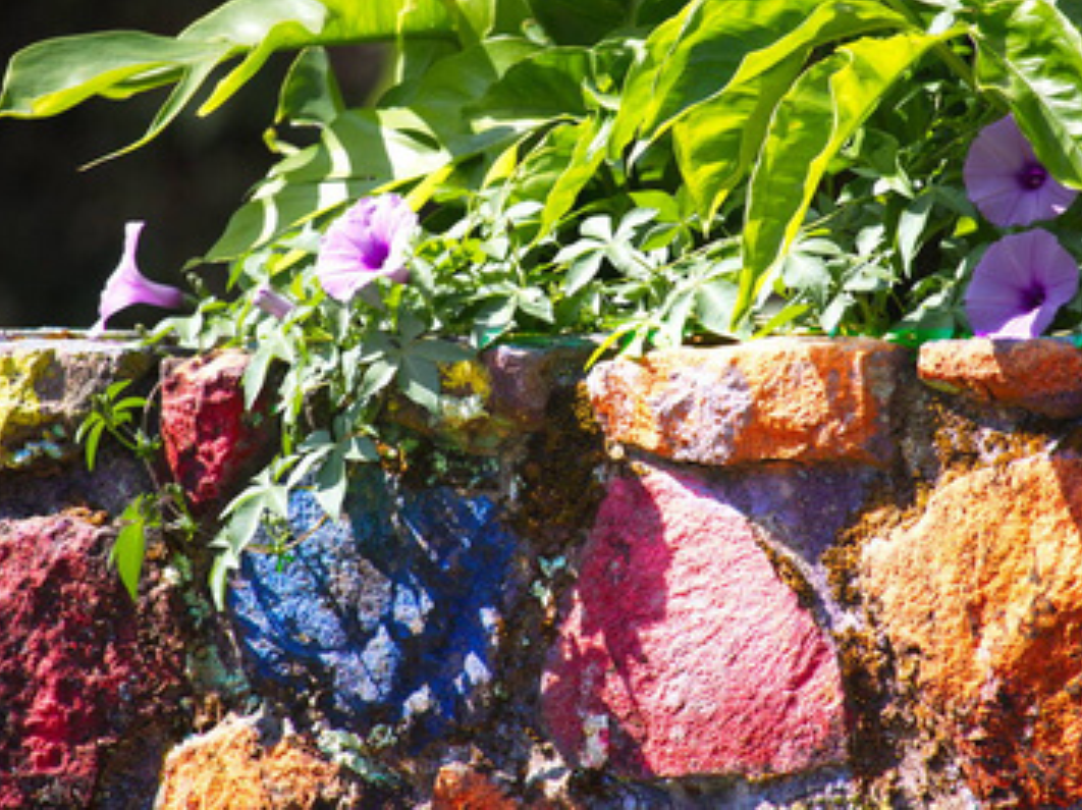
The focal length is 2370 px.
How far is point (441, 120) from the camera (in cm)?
158.9
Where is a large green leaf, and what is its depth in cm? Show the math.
Position in the image: (814, 145)
Opposite edges: (735, 319), (884, 38)
Apparent span = √((884 − 735)² + (319 − 38)²) = 318 px
Physical span ≈ 16.1 cm
Distance from the camera = focal length × physical span / apparent span = 2370 × 16.1 / 318 = 120.0 cm
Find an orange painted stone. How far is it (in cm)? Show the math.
Position in the image: (753, 401)
Opposite edges: (594, 405), (890, 395)
Apparent span = √((890 − 594)² + (405 − 395)²) = 296 px
Physical span ≈ 15.9 cm
Distance from the camera = focal length × physical span / apparent span = 2370 × 15.9 / 296 = 127.3 cm
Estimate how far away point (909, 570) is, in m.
1.240
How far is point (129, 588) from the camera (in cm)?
139.1
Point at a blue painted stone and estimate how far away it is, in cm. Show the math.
Position in the image: (380, 606)
Opposite edges: (242, 643), (511, 573)
Apparent span = √((511 − 242)² + (643 − 573)²) = 278 px
Physical span ≈ 16.1 cm
Distance from the camera = focal length × physical span / apparent span = 2370 × 16.1 / 278 = 137.3 cm
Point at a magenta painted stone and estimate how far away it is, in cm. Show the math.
Position in the image: (686, 646)
Opposite edges: (600, 508), (777, 771)
Apparent span = √((777 − 600)² + (771 − 508)²) = 317 px
Physical span ≈ 17.4 cm
Distance from the camera = focal length × physical span / apparent span = 2370 × 17.4 / 317 = 130.1 cm
